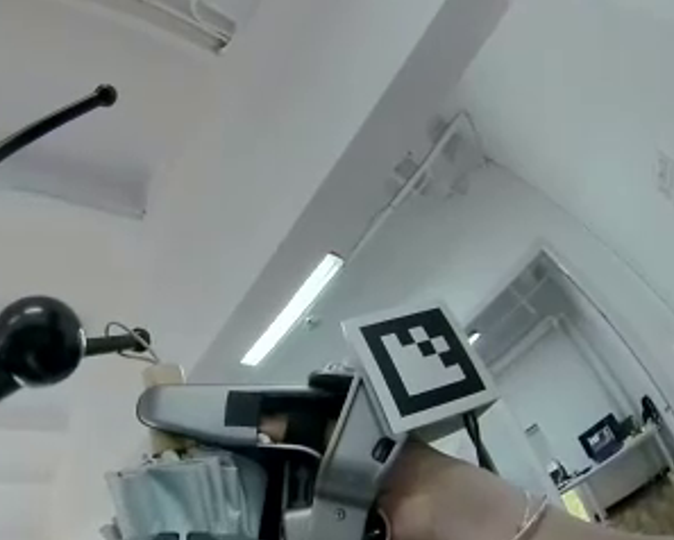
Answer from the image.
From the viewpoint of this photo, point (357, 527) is 13.6 centimeters away.
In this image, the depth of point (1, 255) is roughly 169.6 centimeters.
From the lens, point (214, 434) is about 15.1 centimeters away.
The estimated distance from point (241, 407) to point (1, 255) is 272.3 centimeters.
